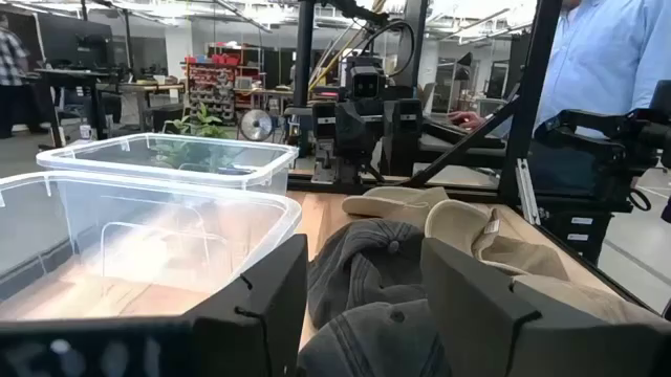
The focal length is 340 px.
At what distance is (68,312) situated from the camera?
0.353m

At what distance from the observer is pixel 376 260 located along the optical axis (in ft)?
1.254

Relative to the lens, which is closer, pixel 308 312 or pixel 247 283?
pixel 247 283

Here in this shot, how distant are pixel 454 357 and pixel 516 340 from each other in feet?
0.091

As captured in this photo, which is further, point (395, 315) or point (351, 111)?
point (351, 111)

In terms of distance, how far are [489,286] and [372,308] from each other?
0.185 metres

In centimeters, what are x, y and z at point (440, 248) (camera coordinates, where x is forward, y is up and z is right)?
(9.5, -1.6, 2.9)

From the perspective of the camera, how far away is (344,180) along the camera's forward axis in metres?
0.770

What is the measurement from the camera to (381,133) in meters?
0.602

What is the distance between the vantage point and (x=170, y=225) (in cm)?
38.8

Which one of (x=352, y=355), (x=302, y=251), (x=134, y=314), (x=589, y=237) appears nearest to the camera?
(x=302, y=251)

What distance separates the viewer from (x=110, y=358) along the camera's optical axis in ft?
0.117

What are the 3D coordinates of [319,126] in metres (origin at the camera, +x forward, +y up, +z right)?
(0.586, 0.114, -0.033)

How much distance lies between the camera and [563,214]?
848mm

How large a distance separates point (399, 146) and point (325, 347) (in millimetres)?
1107

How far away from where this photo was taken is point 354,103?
1.898 feet

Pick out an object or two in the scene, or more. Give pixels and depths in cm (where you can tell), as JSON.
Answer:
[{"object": "blue shirt", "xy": [619, 58]}, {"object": "dark grey cap", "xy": [366, 274], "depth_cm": 34.9}]

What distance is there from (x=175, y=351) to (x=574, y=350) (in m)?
0.053
